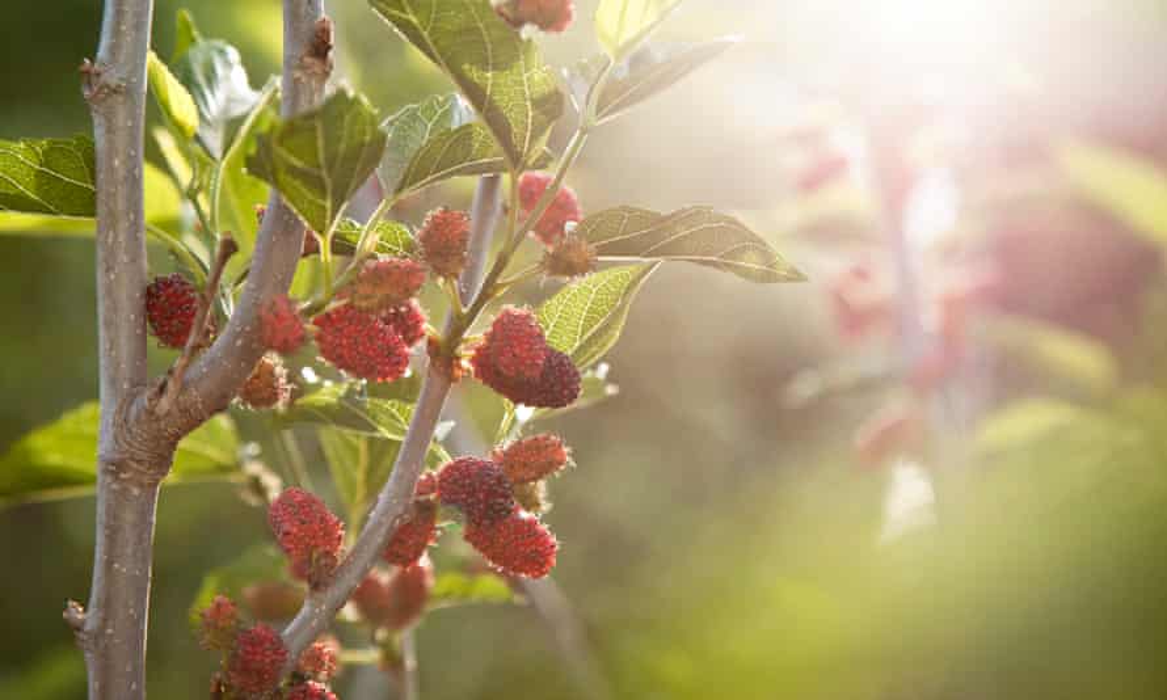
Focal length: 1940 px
Operator: how far apart the thin twig at pixel (198, 324) and the spot at (1, 481)
a) 0.123 metres
b) 0.073 metres
c) 0.044 metres
d) 0.207 metres
Robot: d
Operator: Which object, the green leaf at pixel (686, 241) or the spot at (1, 481), has more distance to the camera?
a) the spot at (1, 481)
b) the green leaf at pixel (686, 241)
Robot: a
Operator: please estimate depth for the thin twig at pixel (198, 324)
a) 0.380 metres
b) 0.756 metres
Robot: a
Operator: how far is it the spot at (131, 22) to the green leaf at pixel (686, 241)
a) 0.447 metres
b) 0.235 metres
c) 0.124 metres
Robot: c
